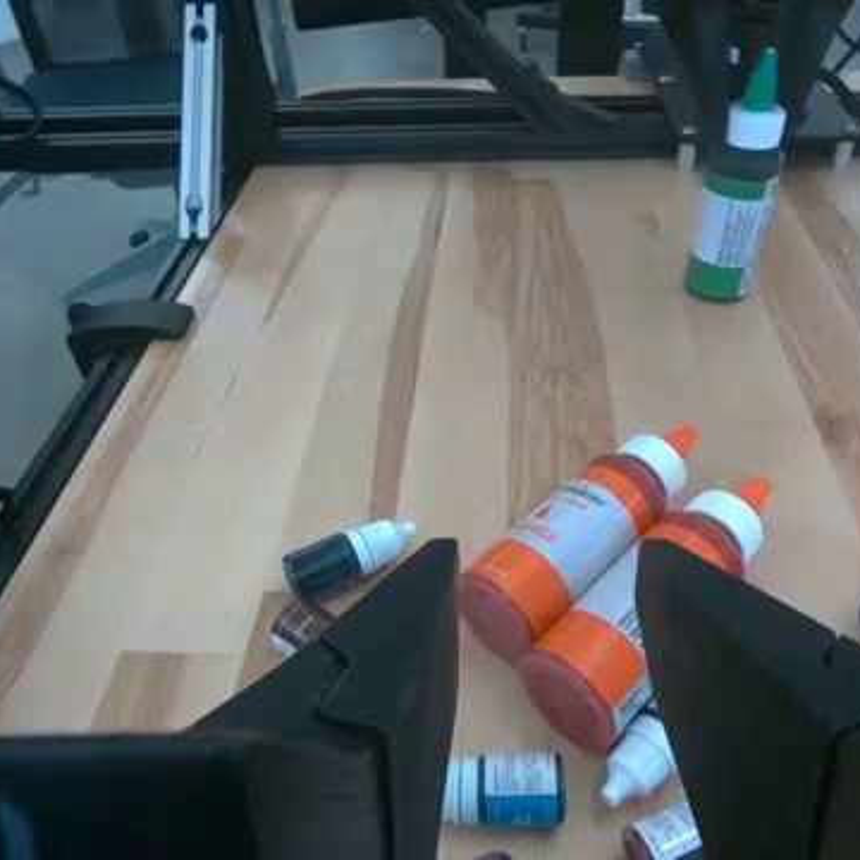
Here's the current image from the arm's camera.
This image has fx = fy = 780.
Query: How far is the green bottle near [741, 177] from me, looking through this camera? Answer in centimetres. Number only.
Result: 36.9
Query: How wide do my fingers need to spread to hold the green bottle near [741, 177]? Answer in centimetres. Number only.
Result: 3.4
